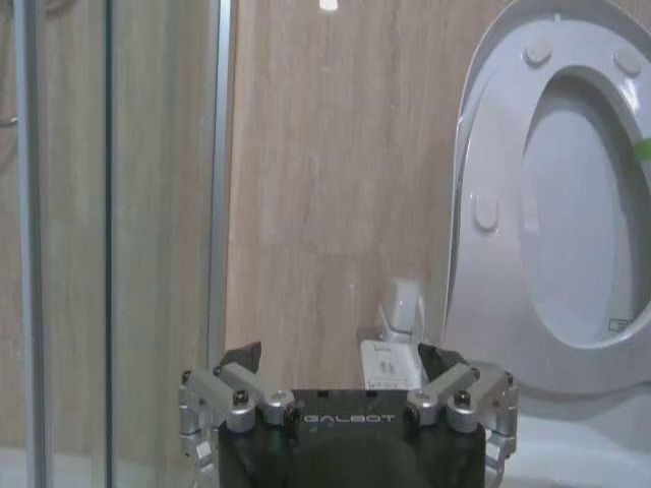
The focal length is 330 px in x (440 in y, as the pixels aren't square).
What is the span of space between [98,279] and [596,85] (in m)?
0.717

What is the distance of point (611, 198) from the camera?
0.520m

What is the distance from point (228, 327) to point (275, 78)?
45.8 cm

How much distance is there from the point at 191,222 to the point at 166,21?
0.964ft

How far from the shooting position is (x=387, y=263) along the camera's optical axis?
800mm

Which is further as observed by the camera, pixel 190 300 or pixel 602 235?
pixel 190 300

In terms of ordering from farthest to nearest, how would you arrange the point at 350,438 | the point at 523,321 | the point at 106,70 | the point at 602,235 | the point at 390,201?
the point at 390,201, the point at 602,235, the point at 523,321, the point at 106,70, the point at 350,438

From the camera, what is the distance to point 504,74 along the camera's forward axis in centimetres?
48.8

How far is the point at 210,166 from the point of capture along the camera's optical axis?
748 millimetres

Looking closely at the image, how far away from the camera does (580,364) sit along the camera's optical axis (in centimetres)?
47.2

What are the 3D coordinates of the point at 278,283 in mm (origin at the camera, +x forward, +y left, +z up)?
(800, 126, -65)

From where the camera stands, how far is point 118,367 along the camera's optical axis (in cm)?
43.9

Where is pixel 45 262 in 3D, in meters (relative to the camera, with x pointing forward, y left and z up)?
(0.322, 0.280, -0.012)

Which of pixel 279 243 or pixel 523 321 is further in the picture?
pixel 279 243

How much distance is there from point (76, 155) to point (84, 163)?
11 millimetres

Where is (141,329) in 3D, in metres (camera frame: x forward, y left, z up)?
(0.507, 0.291, -0.096)

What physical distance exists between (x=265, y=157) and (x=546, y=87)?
554mm

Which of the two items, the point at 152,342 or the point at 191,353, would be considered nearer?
the point at 152,342

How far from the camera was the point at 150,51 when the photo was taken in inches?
18.25

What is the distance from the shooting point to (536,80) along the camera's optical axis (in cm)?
48.6

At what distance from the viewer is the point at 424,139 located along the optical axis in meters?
0.773

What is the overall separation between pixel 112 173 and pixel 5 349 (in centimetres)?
72.7

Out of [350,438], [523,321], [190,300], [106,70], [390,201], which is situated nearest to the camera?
[350,438]
